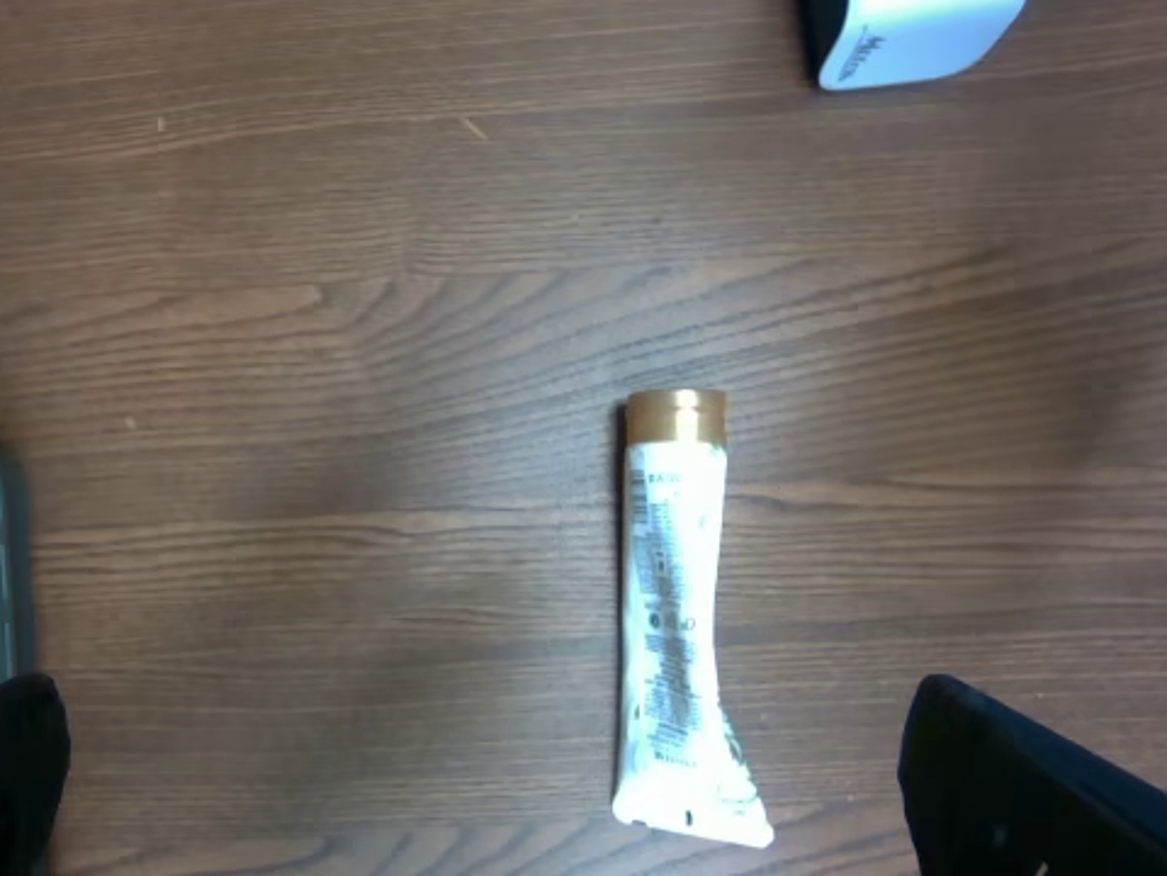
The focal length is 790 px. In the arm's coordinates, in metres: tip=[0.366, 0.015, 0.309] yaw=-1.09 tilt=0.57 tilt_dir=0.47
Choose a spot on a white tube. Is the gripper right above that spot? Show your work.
White tube: pixel (681, 782)
Spot straight below the gripper: (465, 574)
Gap right in the image ≈ 0.100 m
Gap up in the image ≈ -0.093 m
Image right, in the arm's axes = (cos(yaw), sin(yaw)) = (cos(-1.09), sin(-1.09)) = (0.462, -0.887)
Image up, in the arm's axes = (-sin(yaw), cos(yaw)) = (0.887, 0.462)
Move = gap right * image right + gap up * image up = 0.100 * (0.462, -0.887) + (-0.093) * (0.887, 0.462) = (-0.036, -0.132) m
Goal = tip + move = (0.366, 0.015) + (-0.036, -0.132) = (0.330, -0.117) m
Length of the move = sqrt((-0.036)^2 + (-0.132)^2) = 0.137 m
Lined up (within 0.02 m)? 0.137 >= 0.02, so no
